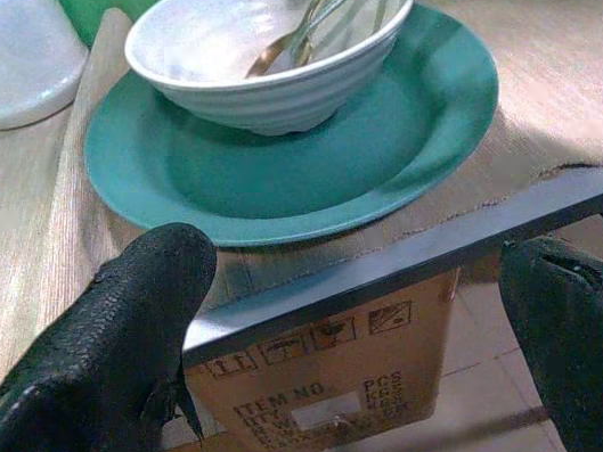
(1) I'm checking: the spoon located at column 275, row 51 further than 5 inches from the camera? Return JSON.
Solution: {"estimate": true}
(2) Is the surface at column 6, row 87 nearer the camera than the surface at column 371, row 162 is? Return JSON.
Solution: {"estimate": false}
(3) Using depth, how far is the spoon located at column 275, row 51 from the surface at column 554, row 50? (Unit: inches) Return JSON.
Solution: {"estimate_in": 6.9}
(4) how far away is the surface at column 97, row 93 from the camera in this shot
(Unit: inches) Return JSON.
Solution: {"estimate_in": 12.6}
